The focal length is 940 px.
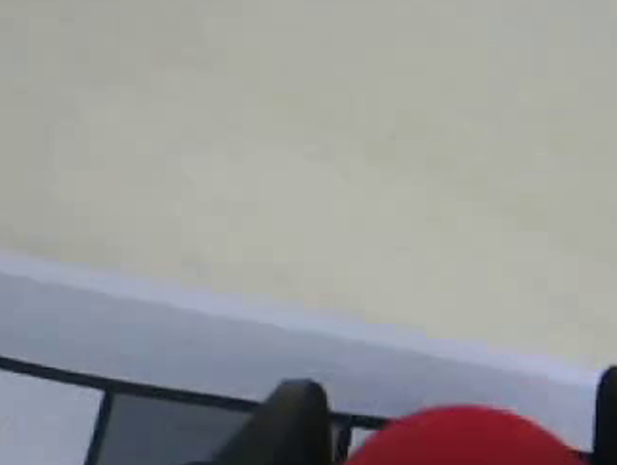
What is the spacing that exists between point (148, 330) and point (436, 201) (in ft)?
0.205

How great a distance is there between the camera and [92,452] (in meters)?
0.186

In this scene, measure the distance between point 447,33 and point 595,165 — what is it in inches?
1.67

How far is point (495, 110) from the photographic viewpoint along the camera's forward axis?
0.193 m

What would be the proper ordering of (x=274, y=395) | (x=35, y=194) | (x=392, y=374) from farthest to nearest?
(x=35, y=194) → (x=392, y=374) → (x=274, y=395)

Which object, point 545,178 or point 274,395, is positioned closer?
point 274,395

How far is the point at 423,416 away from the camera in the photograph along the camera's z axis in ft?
0.340

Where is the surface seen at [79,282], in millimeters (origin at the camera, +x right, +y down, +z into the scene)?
(-45, 10, 195)

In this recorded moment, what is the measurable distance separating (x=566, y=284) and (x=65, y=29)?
0.391ft

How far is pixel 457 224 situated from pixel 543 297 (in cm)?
2.3

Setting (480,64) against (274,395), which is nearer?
(274,395)

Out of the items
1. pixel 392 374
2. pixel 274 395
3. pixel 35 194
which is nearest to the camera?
pixel 274 395

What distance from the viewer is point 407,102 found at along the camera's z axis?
196 mm

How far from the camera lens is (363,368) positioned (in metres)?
0.183

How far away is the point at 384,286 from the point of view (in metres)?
0.186

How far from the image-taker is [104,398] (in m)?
0.189

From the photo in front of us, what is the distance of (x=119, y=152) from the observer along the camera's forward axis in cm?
20.2

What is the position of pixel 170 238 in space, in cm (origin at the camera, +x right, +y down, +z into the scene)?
(-2.7, 0.1, 19.5)

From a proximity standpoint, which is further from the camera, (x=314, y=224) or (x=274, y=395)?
(x=314, y=224)

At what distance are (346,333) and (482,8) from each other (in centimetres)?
7.5

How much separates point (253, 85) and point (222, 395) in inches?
2.55

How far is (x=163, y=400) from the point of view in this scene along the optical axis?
0.187 meters

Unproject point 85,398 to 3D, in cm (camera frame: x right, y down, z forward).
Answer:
(-4.2, 3.2, 18.9)
